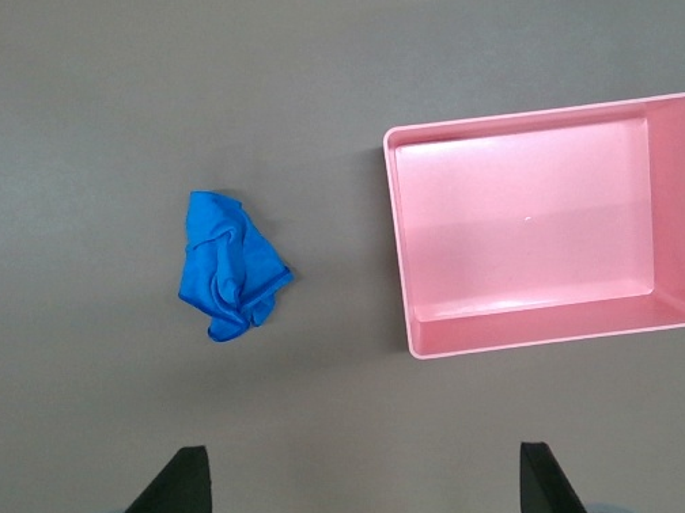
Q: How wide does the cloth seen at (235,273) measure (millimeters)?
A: 111
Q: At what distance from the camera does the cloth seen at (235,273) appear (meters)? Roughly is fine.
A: 0.58
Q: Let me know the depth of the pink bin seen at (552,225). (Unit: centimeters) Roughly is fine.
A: 63
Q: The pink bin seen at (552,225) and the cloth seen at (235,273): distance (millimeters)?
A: 371
